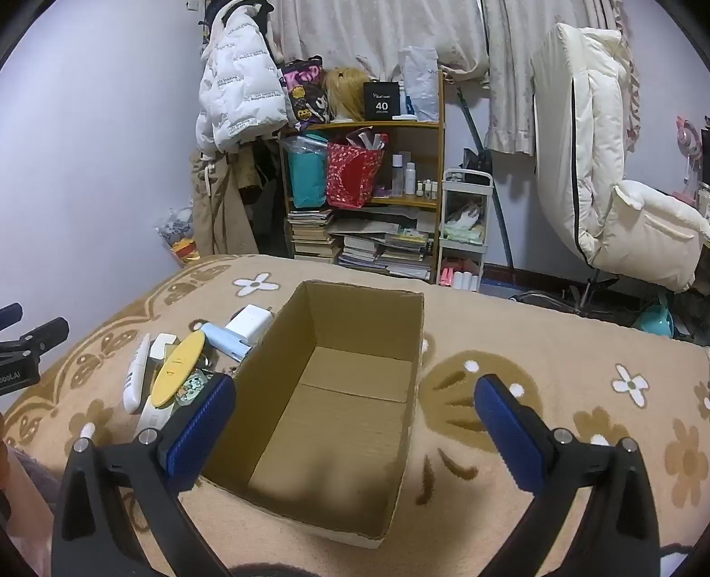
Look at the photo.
- Is it pixel (322, 62) or the bed at (562, 347) that's farther from the camera?
= pixel (322, 62)
- how far away is pixel (120, 258) from the camera in this shot
Measure in cm. Round it.
= 99
- Need depth of the box at (338, 402) from the camera. Measure in cm. Round it.
= 31
- Let me know the depth of pixel (206, 450). Measure in cm. Round it.
= 7
- Depth check: is pixel (459, 260) in front of pixel (474, 423) from the camera's point of view? (yes/no)
= No.
- How far away does pixel (351, 145) sit from the point where this was shot (cm)? Round it.
= 97
